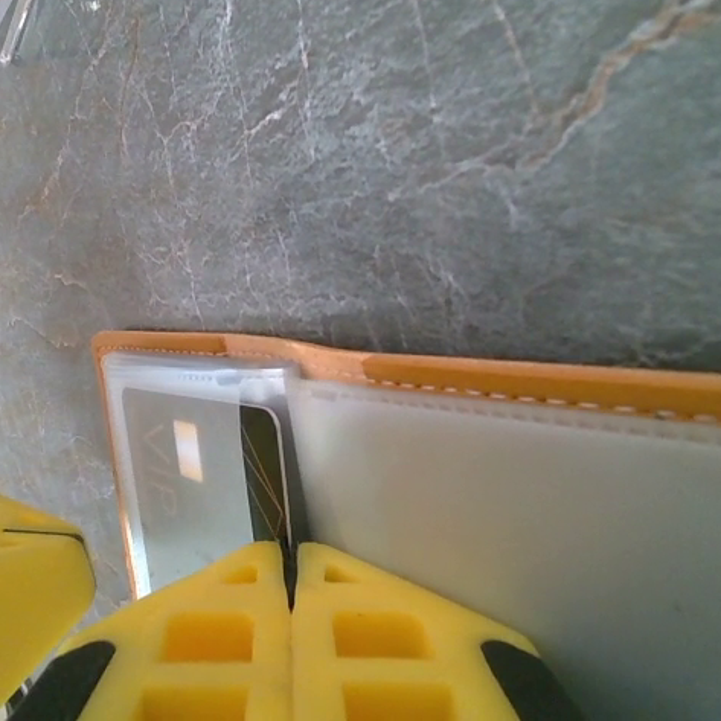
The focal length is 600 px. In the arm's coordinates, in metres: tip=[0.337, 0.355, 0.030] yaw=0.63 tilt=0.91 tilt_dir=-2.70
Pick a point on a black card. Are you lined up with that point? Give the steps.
Black card: pixel (265, 476)
Going straight down, the gripper lands at: (346, 549)
Gap right in the picture ≈ -0.011 m
Gap up in the picture ≈ 0.013 m
Picture right, in the arm's axes = (cos(yaw), sin(yaw)) = (cos(0.63), sin(0.63)) = (0.808, 0.589)
Picture up, in the arm's axes = (-sin(yaw), cos(yaw)) = (-0.589, 0.808)
Move = gap right · picture right + gap up · picture up = -0.011 · (0.808, 0.589) + 0.013 · (-0.589, 0.808) = (-0.017, 0.004) m
New position = tip + move = (0.337, 0.355) + (-0.017, 0.004) = (0.320, 0.359) m
Distance to move = √((-0.017)² + 0.004²) = 0.017 m
Lined up (within 0.02 m)? 0.017 < 0.02, so yes
